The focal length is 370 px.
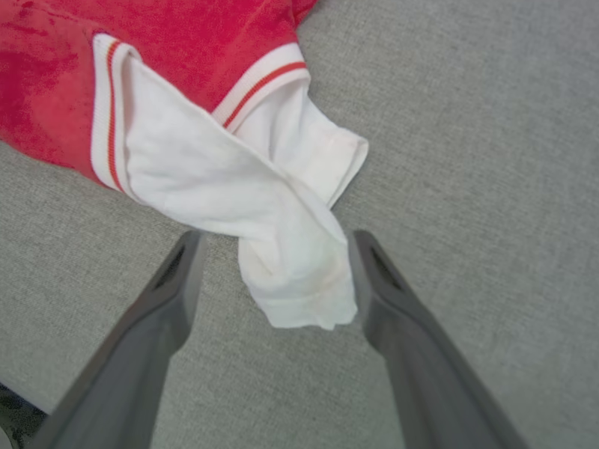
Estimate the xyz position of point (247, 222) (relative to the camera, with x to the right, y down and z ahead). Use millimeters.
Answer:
(-20, -1, 140)

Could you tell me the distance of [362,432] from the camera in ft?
0.505

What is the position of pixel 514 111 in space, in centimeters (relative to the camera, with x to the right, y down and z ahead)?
(10.1, -5.3, 17.6)

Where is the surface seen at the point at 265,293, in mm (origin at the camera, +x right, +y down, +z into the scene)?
(-13, 27, 142)

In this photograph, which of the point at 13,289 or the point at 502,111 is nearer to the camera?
the point at 13,289

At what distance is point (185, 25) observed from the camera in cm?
16.1

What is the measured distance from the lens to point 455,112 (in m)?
0.173

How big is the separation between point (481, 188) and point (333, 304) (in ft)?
0.284

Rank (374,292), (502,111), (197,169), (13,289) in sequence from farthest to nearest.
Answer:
(502,111) > (13,289) > (197,169) > (374,292)

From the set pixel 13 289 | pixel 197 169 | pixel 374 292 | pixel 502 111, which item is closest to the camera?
pixel 374 292

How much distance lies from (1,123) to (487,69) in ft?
0.725

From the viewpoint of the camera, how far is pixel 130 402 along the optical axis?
61 mm

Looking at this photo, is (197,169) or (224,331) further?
(224,331)

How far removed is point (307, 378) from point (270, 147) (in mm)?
98

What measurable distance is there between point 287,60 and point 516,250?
129 millimetres

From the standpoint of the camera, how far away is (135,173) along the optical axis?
136mm

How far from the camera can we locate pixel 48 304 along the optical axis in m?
0.151

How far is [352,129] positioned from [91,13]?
0.133 metres

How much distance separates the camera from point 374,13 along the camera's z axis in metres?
0.177

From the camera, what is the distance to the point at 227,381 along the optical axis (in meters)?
0.151

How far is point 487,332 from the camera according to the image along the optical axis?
161 mm

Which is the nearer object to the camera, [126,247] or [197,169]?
[197,169]

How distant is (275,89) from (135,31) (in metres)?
0.075
